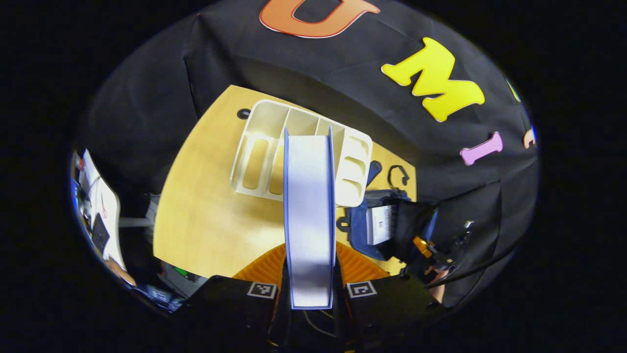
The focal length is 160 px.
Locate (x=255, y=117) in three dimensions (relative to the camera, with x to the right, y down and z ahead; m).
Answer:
(-0.143, -0.174, 0.345)

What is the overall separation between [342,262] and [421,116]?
59.7 centimetres

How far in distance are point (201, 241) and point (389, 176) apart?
0.78 metres

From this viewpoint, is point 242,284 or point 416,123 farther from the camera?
point 416,123

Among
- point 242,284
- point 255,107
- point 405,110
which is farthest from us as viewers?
point 405,110

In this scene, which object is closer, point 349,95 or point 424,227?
point 424,227

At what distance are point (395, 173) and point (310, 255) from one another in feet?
2.43

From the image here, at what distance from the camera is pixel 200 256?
0.956 ft

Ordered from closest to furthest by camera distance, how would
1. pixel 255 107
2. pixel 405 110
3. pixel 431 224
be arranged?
pixel 255 107
pixel 431 224
pixel 405 110

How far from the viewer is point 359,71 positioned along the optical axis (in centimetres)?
34.8

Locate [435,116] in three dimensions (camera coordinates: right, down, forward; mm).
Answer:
(448, -255, 391)

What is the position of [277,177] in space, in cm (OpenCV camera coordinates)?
(-10.4, -0.2, 44.3)

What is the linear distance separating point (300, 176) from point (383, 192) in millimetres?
514

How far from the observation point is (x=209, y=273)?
11.27 inches

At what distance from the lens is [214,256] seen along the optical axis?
12.34 inches

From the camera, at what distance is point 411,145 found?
609mm

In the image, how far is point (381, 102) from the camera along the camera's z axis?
0.44 meters

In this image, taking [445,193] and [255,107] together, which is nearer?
[255,107]

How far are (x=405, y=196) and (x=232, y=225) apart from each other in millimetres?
656

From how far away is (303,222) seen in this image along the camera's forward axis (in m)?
0.11

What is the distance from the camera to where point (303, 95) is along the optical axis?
49.9 centimetres

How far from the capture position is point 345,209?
54.2cm

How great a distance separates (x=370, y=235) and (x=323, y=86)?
0.64 m
